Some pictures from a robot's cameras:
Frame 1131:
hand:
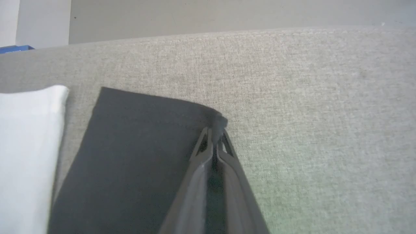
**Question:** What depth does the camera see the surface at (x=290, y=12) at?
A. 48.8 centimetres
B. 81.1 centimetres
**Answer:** A. 48.8 centimetres

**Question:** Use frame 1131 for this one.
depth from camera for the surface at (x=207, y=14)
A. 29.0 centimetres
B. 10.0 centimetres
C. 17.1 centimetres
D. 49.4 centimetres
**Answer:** D. 49.4 centimetres

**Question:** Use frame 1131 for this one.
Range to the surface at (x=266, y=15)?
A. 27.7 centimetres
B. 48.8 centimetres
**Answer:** B. 48.8 centimetres

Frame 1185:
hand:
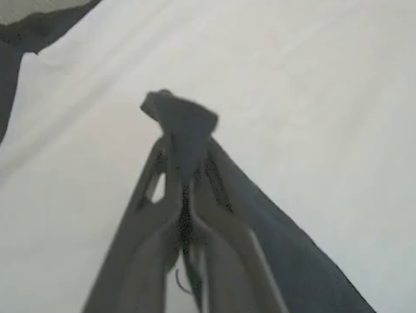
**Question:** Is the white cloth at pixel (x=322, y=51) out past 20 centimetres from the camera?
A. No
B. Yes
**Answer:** B. Yes

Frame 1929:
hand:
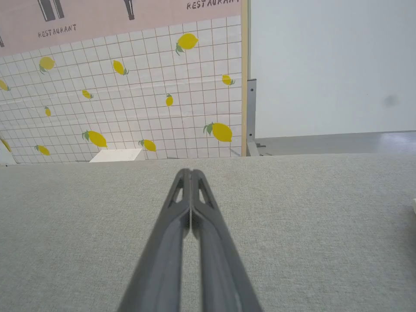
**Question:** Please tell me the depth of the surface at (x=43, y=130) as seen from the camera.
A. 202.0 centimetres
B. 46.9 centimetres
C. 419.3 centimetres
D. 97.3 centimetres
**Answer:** D. 97.3 centimetres

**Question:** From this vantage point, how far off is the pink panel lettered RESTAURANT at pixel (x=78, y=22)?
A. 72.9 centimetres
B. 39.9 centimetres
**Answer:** A. 72.9 centimetres

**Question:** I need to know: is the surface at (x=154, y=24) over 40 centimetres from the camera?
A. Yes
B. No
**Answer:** A. Yes

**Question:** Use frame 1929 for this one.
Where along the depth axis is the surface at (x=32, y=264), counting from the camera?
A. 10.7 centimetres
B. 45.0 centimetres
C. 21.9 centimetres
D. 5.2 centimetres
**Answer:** C. 21.9 centimetres

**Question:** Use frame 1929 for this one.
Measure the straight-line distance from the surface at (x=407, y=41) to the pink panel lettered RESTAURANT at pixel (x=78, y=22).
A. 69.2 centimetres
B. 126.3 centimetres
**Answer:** B. 126.3 centimetres

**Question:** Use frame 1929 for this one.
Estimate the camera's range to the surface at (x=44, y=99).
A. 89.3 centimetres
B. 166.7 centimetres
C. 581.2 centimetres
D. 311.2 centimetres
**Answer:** A. 89.3 centimetres

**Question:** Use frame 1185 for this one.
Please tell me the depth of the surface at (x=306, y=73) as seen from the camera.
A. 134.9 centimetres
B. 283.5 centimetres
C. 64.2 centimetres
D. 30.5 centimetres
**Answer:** D. 30.5 centimetres

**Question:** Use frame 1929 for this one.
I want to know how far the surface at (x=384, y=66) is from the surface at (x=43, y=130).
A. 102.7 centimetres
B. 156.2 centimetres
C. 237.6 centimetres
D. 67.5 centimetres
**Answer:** B. 156.2 centimetres

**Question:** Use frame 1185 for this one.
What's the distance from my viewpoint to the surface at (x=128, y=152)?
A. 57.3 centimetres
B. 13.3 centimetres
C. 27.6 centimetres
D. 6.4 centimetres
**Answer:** C. 27.6 centimetres

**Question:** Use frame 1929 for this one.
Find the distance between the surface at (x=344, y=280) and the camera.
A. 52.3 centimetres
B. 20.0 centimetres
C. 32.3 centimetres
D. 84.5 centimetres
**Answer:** B. 20.0 centimetres

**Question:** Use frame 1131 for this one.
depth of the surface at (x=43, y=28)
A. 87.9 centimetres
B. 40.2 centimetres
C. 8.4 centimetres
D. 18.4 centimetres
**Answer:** B. 40.2 centimetres

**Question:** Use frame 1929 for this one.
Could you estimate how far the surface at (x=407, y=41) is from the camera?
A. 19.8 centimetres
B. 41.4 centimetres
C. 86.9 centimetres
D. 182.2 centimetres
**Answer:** C. 86.9 centimetres

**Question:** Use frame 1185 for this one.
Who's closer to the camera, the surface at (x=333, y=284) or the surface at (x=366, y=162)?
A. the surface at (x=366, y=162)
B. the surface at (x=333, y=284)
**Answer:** B. the surface at (x=333, y=284)

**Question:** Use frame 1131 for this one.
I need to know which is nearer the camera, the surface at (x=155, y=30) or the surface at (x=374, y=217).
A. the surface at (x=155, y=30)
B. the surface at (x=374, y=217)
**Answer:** B. the surface at (x=374, y=217)

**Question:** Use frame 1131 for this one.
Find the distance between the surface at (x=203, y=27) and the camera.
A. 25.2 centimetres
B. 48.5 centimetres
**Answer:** B. 48.5 centimetres

